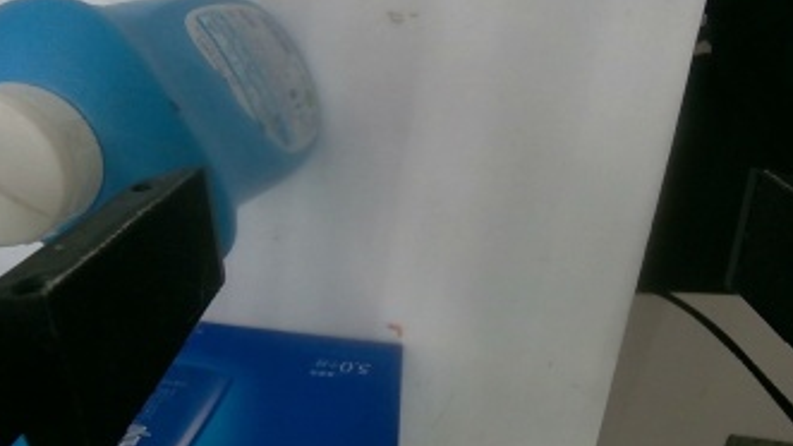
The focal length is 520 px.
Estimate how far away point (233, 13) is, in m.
0.212
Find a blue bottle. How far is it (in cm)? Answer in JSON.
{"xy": [106, 97], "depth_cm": 11.9}
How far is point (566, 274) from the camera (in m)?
0.315
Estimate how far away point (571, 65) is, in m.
0.281
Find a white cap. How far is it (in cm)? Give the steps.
Position in the image: (8, 149)
Endpoints: (8, 85), (8, 243)
Apparent size = 243 - 85 = 158 px
Physical size ≈ 3.2 cm
Depth = focal length × physical size / apparent size = 520 × 3.2 / 158 = 10.5 cm
